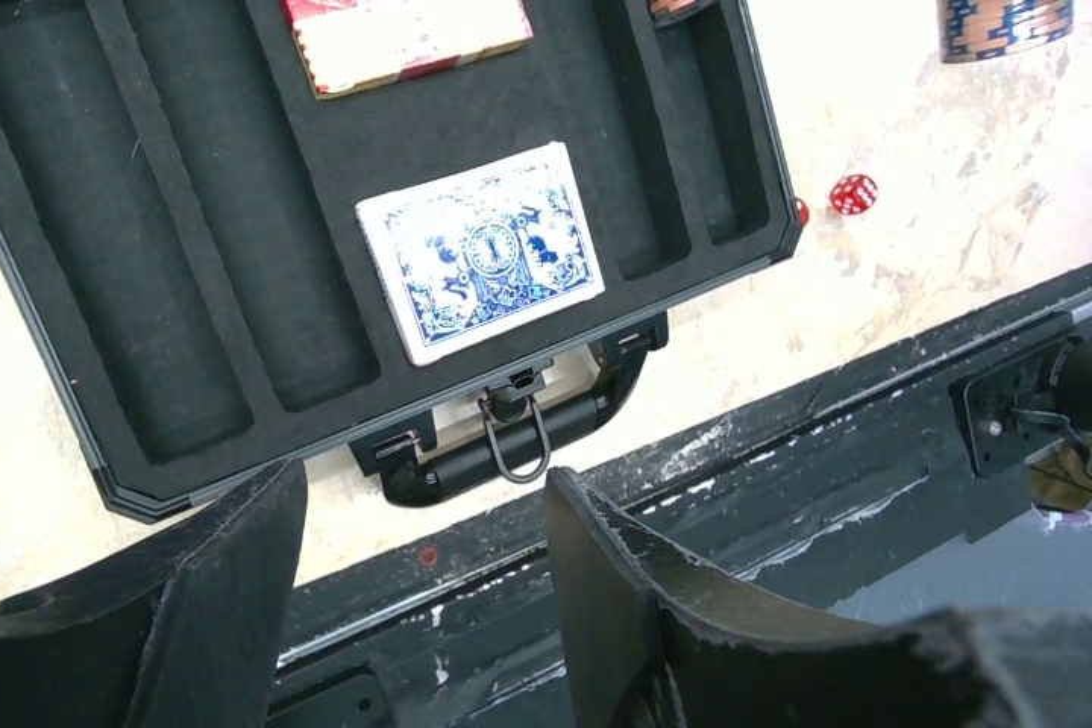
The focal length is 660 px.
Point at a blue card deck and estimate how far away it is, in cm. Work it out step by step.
Position in the image: (478, 235)
Edges: (458, 173), (510, 329)
Size in the image = √((510 - 458)² + (329 - 173)²) = 164 px
Actual size ≈ 6.6 cm
Depth = focal length × actual size / size in the image = 660 × 6.6 / 164 = 26.6 cm
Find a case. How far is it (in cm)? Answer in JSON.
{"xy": [169, 178], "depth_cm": 23.2}
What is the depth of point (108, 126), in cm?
24.3
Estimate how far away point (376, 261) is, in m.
0.25
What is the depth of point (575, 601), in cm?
11.1
